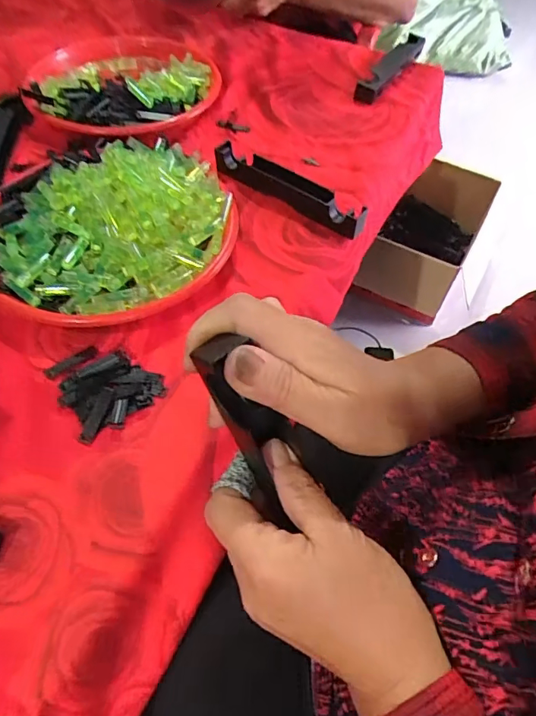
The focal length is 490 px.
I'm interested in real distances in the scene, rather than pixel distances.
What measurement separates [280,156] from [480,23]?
220.6 centimetres

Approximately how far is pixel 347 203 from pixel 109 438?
15.02 inches

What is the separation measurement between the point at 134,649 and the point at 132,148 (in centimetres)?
46.7

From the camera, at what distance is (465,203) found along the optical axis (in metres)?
1.372

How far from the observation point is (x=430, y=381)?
0.270 meters

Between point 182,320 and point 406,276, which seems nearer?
point 182,320

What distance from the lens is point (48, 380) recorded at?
405 millimetres

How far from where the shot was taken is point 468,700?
21.3cm

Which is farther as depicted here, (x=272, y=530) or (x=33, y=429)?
(x=33, y=429)

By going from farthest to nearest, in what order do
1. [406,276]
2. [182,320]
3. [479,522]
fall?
[406,276] > [182,320] > [479,522]

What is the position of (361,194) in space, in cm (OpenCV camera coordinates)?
(11.2, -19.5, 58.0)

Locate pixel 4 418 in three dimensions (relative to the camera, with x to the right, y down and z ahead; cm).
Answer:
(-21.0, 4.8, 38.8)

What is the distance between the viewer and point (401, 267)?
40.32 inches

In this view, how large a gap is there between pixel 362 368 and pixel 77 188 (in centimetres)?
35.6

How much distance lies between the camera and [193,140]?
614 mm

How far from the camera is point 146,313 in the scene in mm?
426

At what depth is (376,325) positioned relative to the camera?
109.9 cm

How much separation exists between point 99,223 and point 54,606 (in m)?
0.320

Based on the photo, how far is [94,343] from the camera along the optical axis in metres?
0.438

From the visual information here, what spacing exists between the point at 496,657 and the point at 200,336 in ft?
0.686

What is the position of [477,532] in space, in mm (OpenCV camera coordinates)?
(120, 99, 278)

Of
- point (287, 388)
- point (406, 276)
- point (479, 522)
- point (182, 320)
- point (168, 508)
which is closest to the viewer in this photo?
point (287, 388)

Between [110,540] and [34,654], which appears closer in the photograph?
[34,654]
